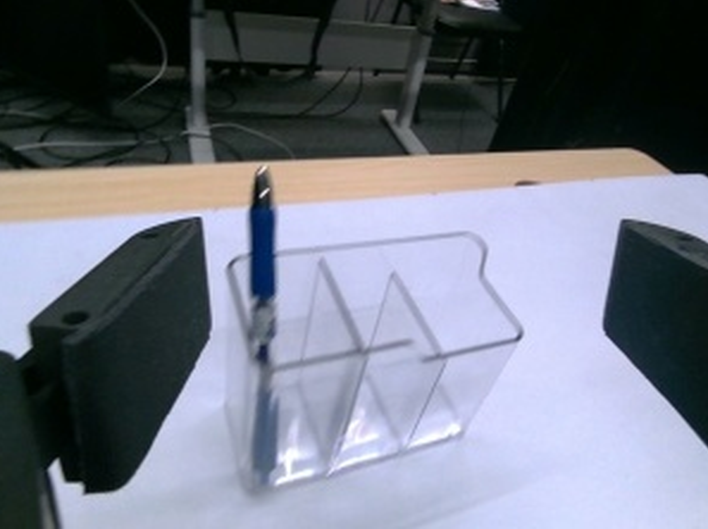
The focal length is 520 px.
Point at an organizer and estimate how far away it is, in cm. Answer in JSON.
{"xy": [301, 411], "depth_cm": 21.0}
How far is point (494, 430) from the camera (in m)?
0.301
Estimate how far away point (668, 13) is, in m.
1.176
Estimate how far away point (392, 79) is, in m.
2.280
